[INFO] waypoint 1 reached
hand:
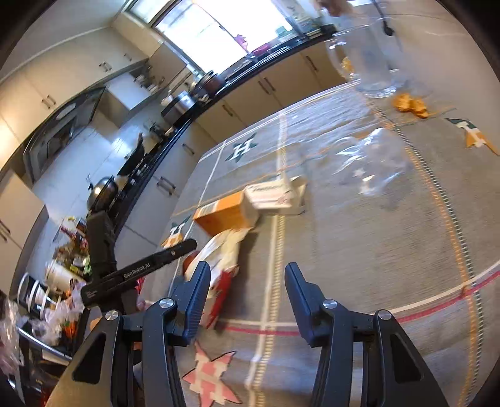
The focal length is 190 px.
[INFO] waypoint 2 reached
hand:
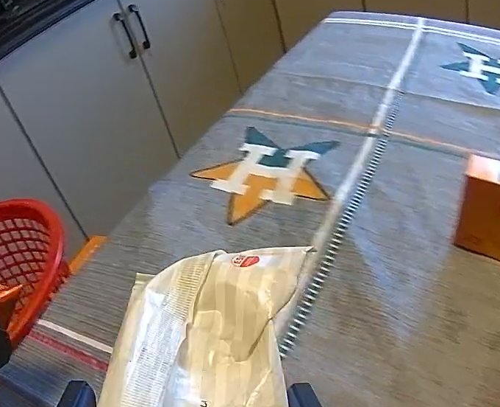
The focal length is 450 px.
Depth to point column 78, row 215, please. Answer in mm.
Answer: 1013
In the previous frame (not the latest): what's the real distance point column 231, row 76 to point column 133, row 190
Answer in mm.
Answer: 1499
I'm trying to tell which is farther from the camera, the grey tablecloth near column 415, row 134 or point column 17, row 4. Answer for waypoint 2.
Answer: point column 17, row 4
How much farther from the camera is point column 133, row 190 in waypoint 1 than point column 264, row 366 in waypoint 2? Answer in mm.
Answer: 955
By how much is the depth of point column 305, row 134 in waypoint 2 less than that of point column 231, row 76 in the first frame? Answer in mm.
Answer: 1237
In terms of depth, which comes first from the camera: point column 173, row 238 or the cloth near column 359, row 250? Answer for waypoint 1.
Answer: cloth near column 359, row 250
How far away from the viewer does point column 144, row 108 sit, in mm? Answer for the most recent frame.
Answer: 1155
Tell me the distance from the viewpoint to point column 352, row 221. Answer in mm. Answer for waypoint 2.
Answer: 270
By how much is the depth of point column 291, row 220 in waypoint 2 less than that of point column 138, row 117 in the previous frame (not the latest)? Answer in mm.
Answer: 1377
